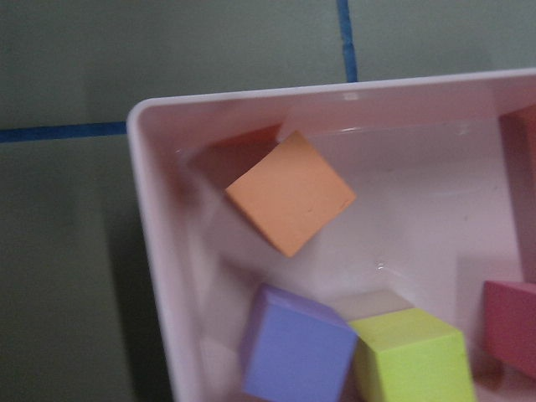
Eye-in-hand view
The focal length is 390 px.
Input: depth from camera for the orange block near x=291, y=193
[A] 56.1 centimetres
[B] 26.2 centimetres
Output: B
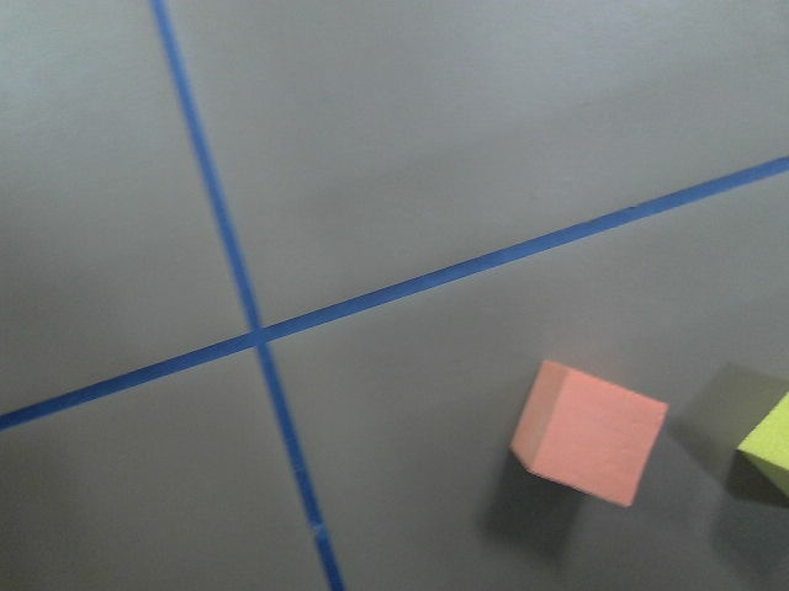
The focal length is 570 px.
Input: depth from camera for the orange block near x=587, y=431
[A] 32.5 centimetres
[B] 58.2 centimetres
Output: A
